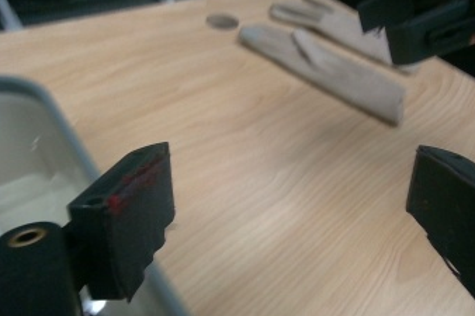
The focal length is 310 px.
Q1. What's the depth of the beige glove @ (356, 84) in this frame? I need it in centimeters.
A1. 37.8 cm

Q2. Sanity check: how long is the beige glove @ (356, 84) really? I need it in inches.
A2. 9.0 in

